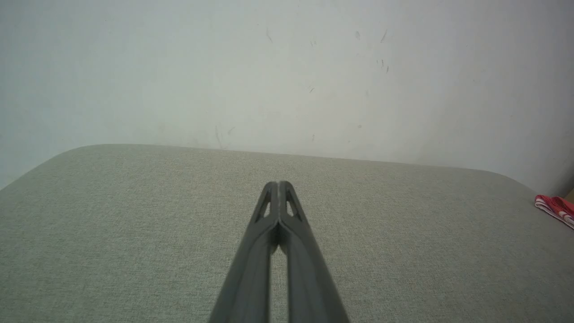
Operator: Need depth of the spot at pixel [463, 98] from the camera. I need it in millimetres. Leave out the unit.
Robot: 581
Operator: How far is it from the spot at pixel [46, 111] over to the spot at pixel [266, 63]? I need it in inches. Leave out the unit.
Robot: 22.4
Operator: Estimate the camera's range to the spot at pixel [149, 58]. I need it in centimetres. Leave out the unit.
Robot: 48.9
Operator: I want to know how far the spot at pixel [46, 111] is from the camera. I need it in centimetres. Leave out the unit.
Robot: 52.9
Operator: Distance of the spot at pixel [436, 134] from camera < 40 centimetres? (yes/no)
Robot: no
